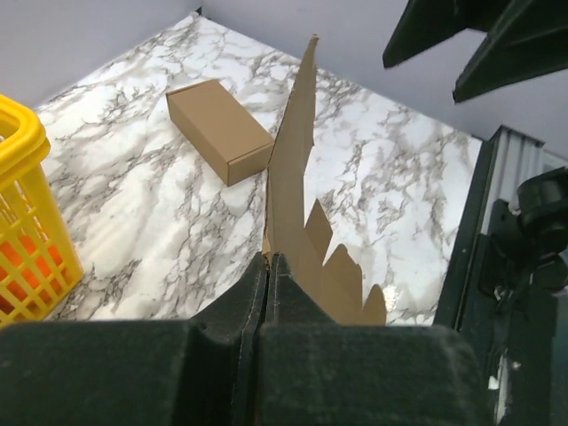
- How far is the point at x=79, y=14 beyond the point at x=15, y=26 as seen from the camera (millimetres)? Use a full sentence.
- The point at x=79, y=14 is more remote from the camera than the point at x=15, y=26 by 78 mm.
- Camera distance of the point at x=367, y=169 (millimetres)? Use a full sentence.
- The picture puts the point at x=367, y=169 at a depth of 606 mm.
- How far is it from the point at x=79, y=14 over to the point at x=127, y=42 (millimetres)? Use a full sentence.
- As the crow flies, the point at x=79, y=14 to the point at x=127, y=42 is 121 mm.
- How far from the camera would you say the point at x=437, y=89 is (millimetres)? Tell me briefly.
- The depth of the point at x=437, y=89 is 721 mm.
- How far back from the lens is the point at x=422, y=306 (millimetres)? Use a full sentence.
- The estimated depth of the point at x=422, y=306 from the camera is 475 mm.
